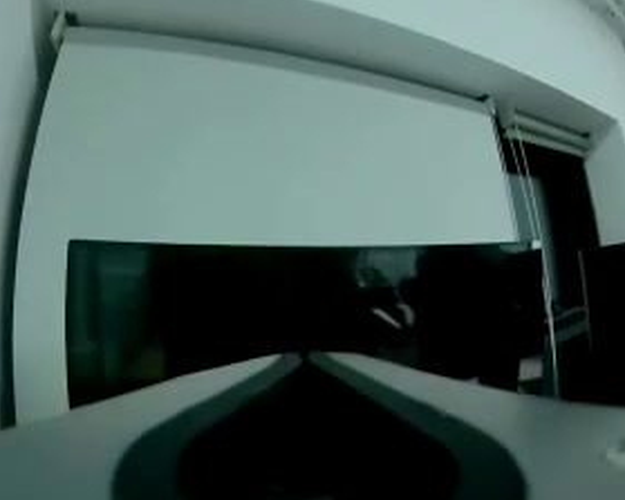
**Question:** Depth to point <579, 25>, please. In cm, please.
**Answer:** 132.3 cm

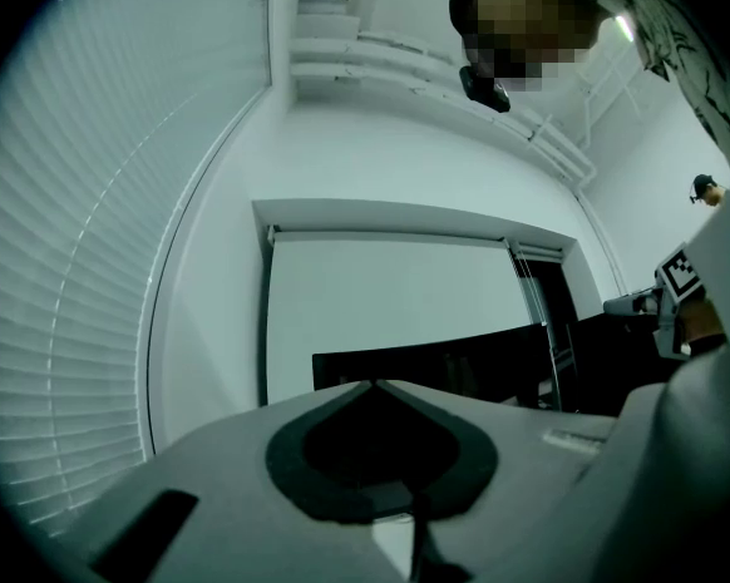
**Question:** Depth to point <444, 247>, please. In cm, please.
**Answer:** 87.0 cm

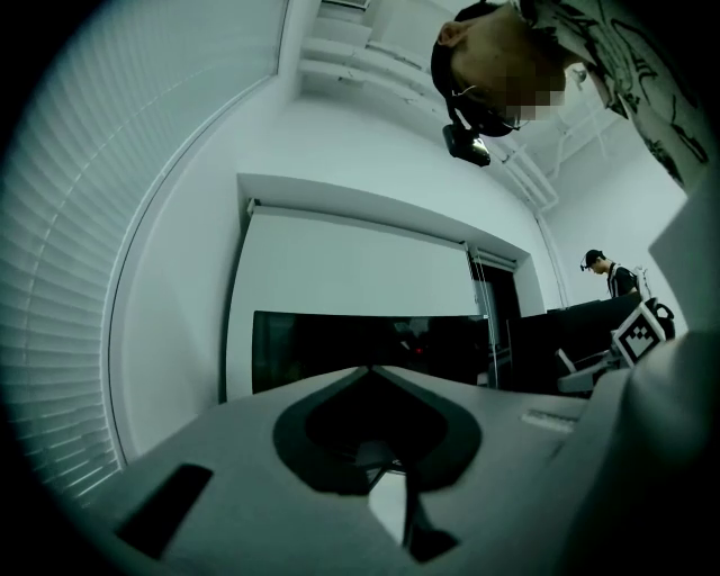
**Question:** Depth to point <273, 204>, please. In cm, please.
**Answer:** 69.2 cm

